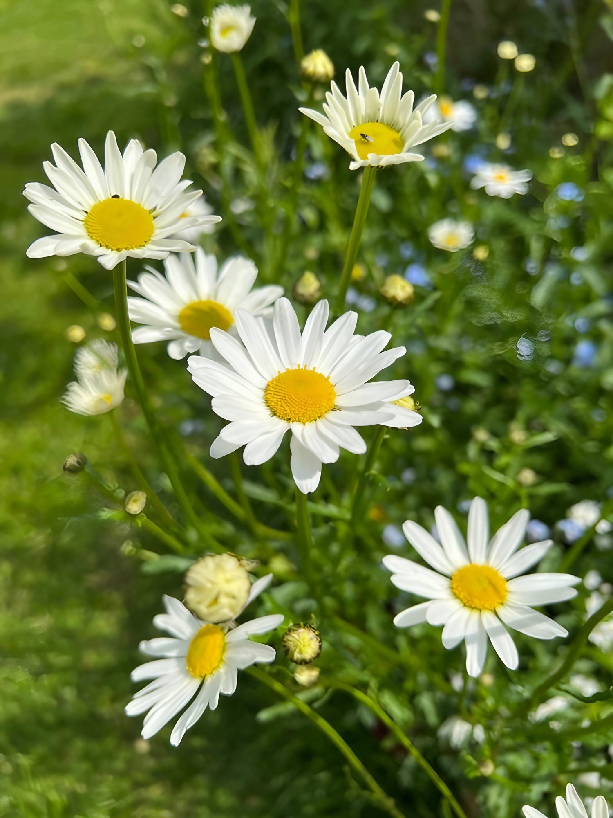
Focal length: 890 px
Range to the yellow disc floret at [299, 395]? Round it.
0.20m

Distance from the yellow disc floret at [299, 395] to the unopened daisy bud at [216, 587]? Round it.
0.05m

Now find how far the white daisy flower at [300, 387] is from the daisy stem at [147, 405]. Round it.
0.05m

